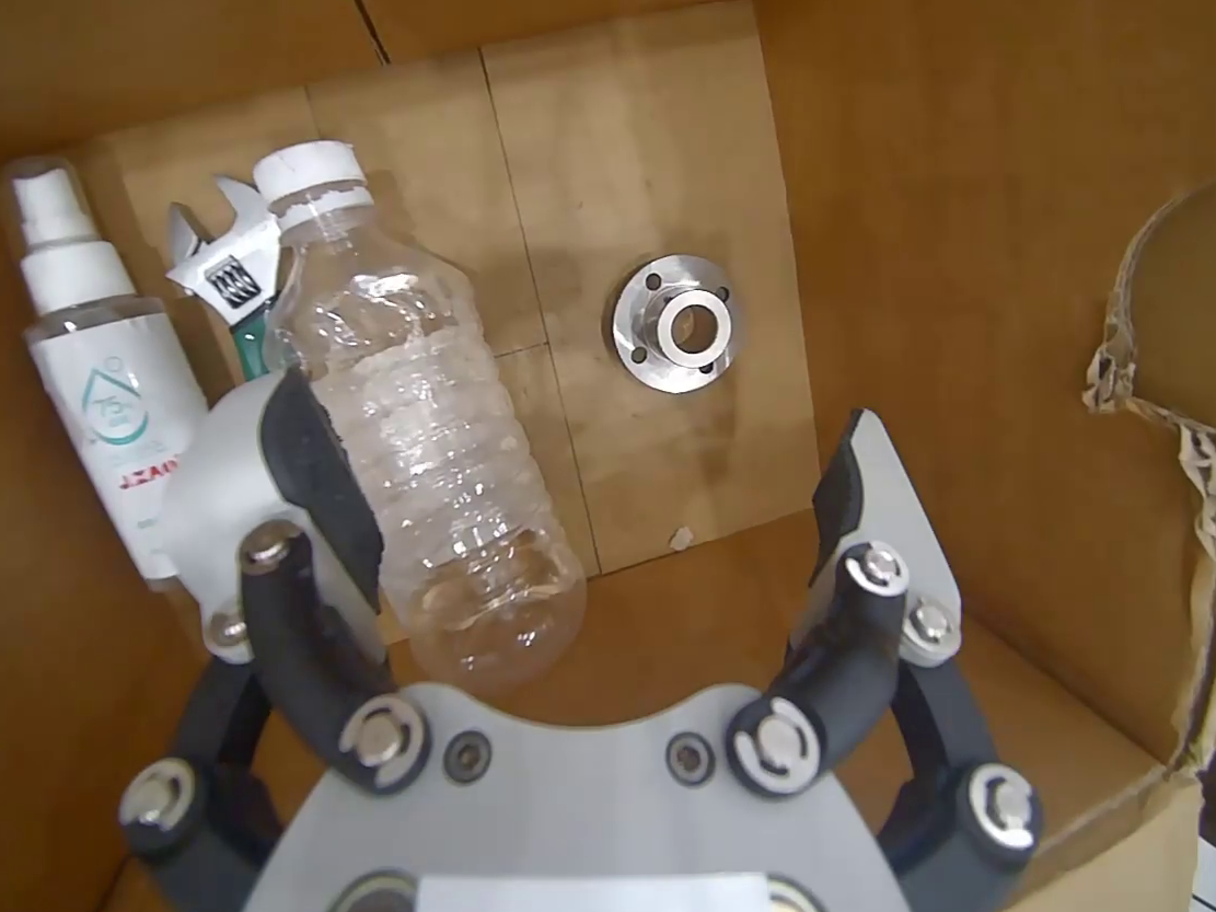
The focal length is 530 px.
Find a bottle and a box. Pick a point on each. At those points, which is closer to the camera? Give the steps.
Bottle: at (425, 438), depth ≈ 15.9 cm
Box: at (998, 131), depth ≈ 12.5 cm
Comparison: 12.5 < 15.9
Closer to the camera: box
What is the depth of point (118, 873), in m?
0.141
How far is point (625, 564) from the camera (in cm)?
24.3
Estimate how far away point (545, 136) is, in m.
0.198
